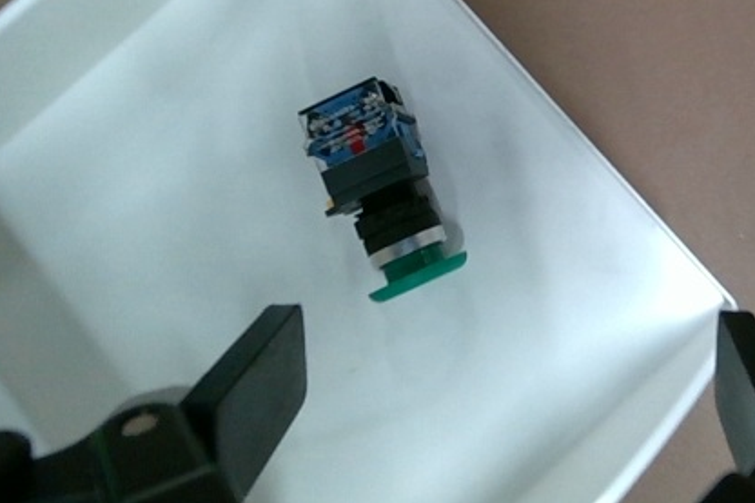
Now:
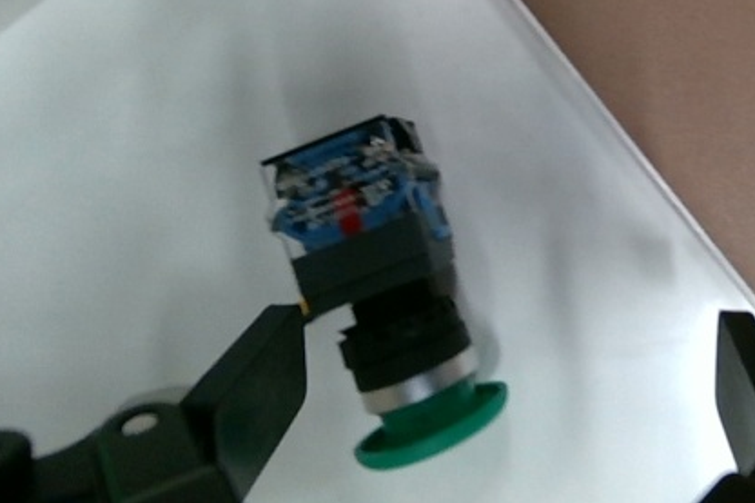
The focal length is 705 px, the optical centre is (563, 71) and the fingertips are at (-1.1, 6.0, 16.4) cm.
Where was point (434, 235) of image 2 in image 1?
[413, 154]
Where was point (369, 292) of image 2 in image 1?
[371, 190]
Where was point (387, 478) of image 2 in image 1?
[386, 306]
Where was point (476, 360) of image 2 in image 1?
[443, 234]
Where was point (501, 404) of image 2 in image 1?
[463, 261]
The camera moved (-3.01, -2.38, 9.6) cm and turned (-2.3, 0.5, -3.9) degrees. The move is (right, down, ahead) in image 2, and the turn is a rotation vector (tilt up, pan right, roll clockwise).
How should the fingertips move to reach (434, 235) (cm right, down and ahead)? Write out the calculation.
Same point in image 1: (413, 154)
Lens distortion: small
Corrected for the turn = (413, 154) rotated by (2.3, -0.5, 3.9) degrees = (403, 115)
Shift in y = 115 − 235 = -120 px
Pixels from centre = 115 − 71 = 44 px
Depth = (focal length × move down − pixels from centre × move ahead) ÷ shift = (705 × (-2.38) − 44 × 9.6) ÷ (-120) = (-1677.9 − 422.4) ÷ (-120) = -2100.3 ÷ (-120) = 17.5 cm
Right of the camera = (x − centre x) × depth ÷ focal length = (434 − 563) × 17.5 ÷ 705 = -3.2 cm
Down from the camera = (y − centre y) × depth ÷ focal length = (235 − 71) × 17.5 ÷ 705 = 4.1 cm
Offset = (right, down, depth) − fingertips = (-3.2, 4.1, 17.5) − (-1.1, 6.0, 16.4) = (-2.1, -1.9, 1.1) cm
Would closing now pinch that exact spot? maybe
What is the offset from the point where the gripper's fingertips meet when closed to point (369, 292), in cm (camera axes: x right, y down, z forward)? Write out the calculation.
Same point in image 1: (371, 190)
Lens distortion: small
Corrected for the turn = (371, 190) rotated by (2.3, -0.5, 3.9) degrees = (359, 148)
Shift in y = 148 − 292 = -144 px
Pixels from centre = 148 − 71 = 77 px
Depth = (focal length × move down − pixels from centre × move ahead) ÷ shift = (705 × (-2.38) − 77 × 9.6) ÷ (-144) = (-1677.9 − 739.2) ÷ (-144) = -2417.1 ÷ (-144) = 16.8 cm
Right of the camera = (x − centre x) × depth ÷ focal length = (369 − 563) × 16.8 ÷ 705 = -4.6 cm
Down from the camera = (y − centre y) × depth ÷ focal length = (292 − 71) × 16.8 ÷ 705 = 5.3 cm
Offset = (right, down, depth) − fingertips = (-4.6, 5.3, 16.8) − (-1.1, 6.0, 16.4) = (-3.5, -0.7, 0.4) cm
Would closing now pinch that exact spot? maybe
